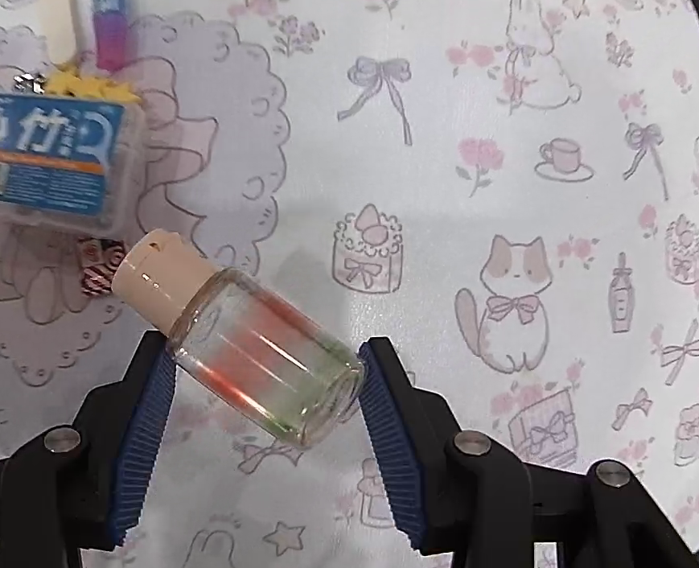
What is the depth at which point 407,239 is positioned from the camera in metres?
0.221

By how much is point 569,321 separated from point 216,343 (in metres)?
0.186

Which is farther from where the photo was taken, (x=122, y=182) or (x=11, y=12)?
(x=11, y=12)

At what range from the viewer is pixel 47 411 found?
20.0cm

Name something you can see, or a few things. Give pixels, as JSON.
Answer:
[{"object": "glass bottle", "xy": [252, 346]}]

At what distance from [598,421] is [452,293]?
0.110 m

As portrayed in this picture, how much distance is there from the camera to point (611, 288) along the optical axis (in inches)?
9.16

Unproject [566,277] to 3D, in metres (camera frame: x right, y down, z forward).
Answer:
(0.108, 0.000, 0.230)

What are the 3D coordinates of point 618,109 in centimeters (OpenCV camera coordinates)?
(15.7, -9.1, 23.8)

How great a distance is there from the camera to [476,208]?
225mm

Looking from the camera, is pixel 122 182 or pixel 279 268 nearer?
pixel 122 182

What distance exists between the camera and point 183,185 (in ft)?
0.690

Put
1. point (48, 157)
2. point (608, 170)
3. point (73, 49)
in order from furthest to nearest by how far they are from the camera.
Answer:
point (608, 170) > point (73, 49) > point (48, 157)

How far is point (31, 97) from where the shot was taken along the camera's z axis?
0.164 m

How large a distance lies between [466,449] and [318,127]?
6.82 inches

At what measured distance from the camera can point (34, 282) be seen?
20.0 cm

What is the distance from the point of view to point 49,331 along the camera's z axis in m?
0.201

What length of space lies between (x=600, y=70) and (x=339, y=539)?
0.279 meters
